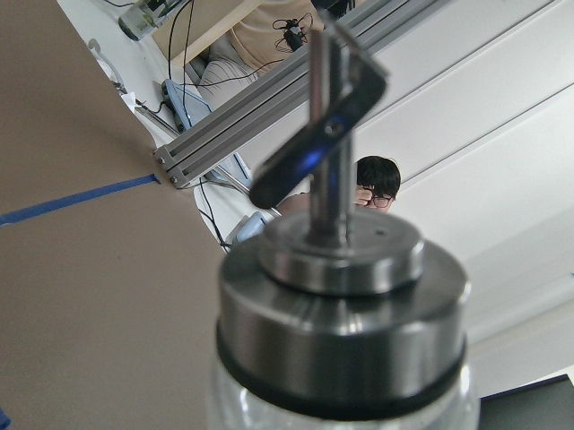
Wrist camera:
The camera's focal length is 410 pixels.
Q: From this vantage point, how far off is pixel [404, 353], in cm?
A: 14.8 cm from the camera.
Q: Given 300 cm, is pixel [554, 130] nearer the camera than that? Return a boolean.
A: True
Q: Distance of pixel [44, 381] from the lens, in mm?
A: It's roughly 297 mm from the lens.
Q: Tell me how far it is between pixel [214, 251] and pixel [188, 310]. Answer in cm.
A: Estimated: 14.0 cm.
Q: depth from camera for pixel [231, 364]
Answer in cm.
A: About 16.8 cm from the camera.
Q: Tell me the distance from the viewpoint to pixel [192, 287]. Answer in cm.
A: Estimated at 52.0 cm.
